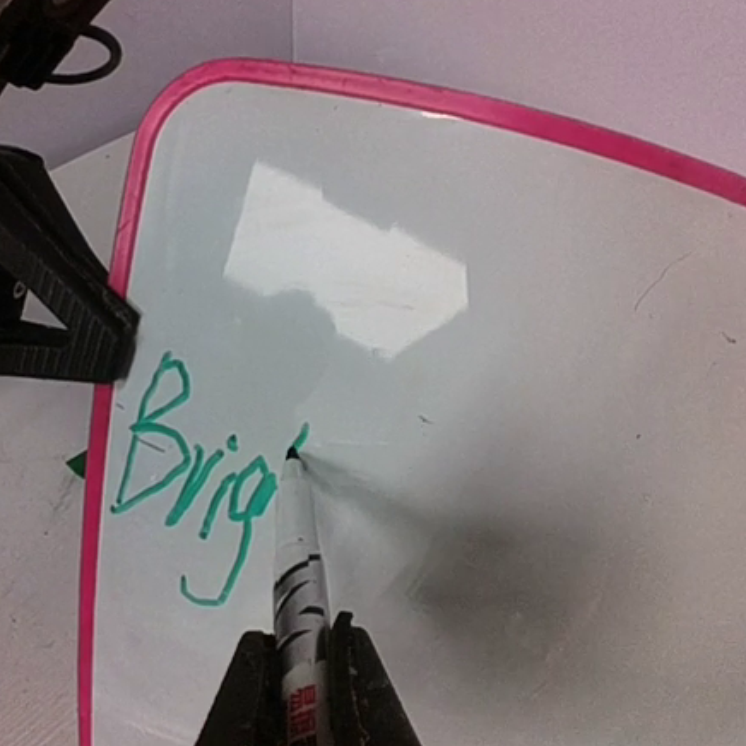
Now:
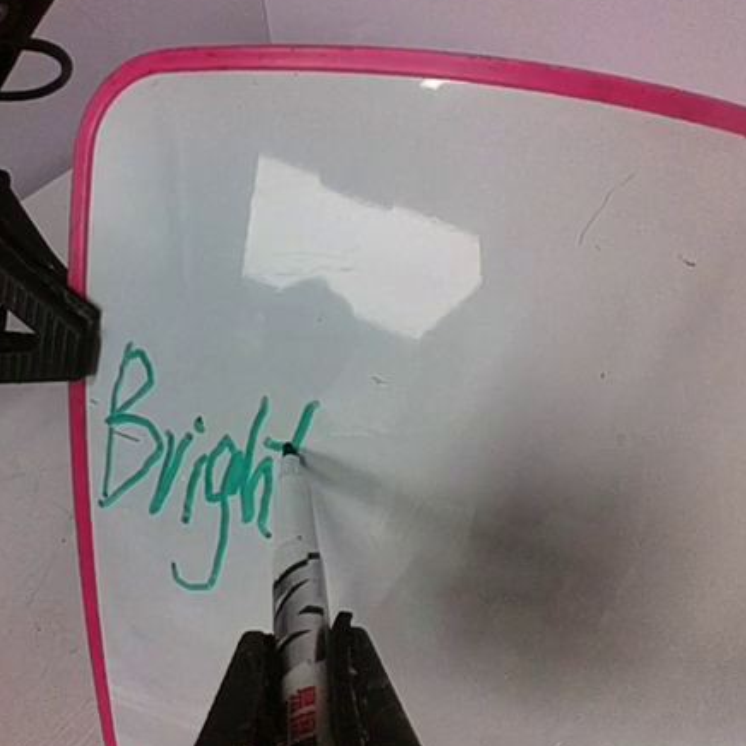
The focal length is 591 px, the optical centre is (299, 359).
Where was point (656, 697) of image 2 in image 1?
[644, 740]
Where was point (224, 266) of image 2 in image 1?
[280, 287]
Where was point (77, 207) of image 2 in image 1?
[127, 206]
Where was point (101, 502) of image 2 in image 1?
[114, 508]
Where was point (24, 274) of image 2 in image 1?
[63, 268]
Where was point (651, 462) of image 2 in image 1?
[671, 521]
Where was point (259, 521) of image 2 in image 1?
hidden
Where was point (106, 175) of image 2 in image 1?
[163, 177]
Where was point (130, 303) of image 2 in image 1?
[173, 312]
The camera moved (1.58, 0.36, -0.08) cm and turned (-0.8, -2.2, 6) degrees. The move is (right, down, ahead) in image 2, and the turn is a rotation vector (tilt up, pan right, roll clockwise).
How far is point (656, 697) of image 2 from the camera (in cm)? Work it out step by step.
Match in image 1: (644, 740)
Lens distortion: too large to triangulate
Estimated depth ≈ 11.5 cm
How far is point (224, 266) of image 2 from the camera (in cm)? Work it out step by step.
Match in image 1: (280, 287)
Lens distortion: small
Without the rotation = (280, 287) rotated by (0.8, 2.2, -6) degrees = (295, 280)
Shift in x = 295 - 224 = 71 px
Pixels from centre = 295 - 299 = -4 px
Depth = (focal length · move right - pixels from centre · move ahead) / shift = (591 · 1.58 - (-4) · (-0.08)) / 71 = (933.78 - 0.32) / 71 = 933.46 / 71 = 13.1 cm
